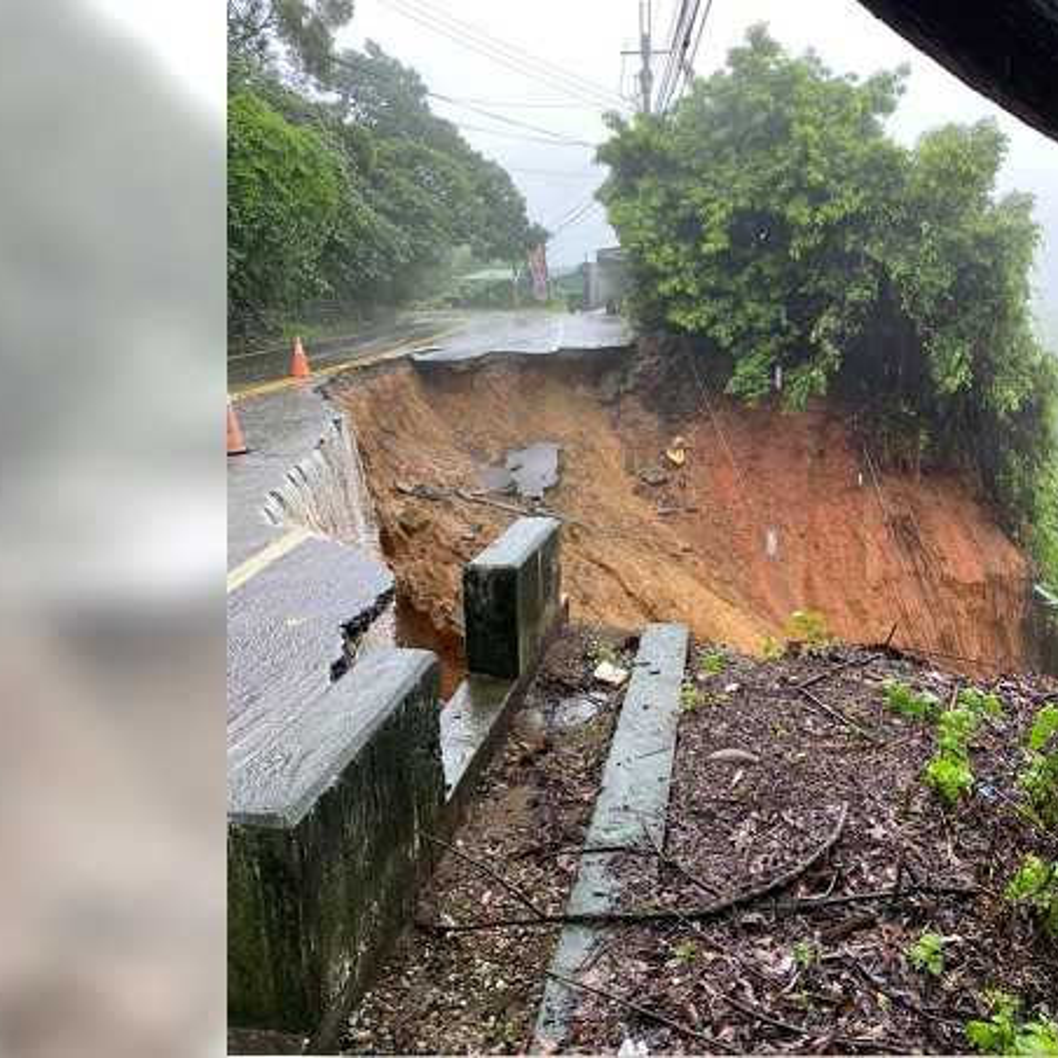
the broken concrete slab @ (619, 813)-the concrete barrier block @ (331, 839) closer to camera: The concrete barrier block.
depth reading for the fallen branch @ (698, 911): 12 ft.
